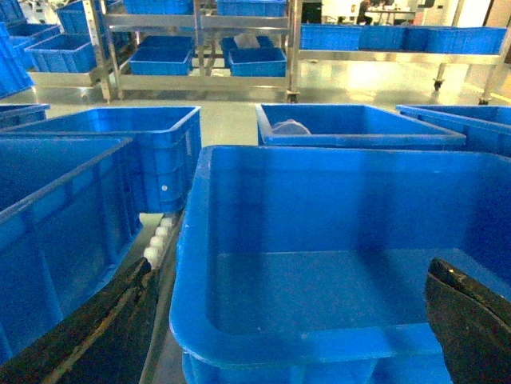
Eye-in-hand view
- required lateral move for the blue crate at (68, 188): left
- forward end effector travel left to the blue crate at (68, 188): 228 millimeters
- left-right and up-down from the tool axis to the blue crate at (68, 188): 215 millimeters to the left and 94 millimeters down
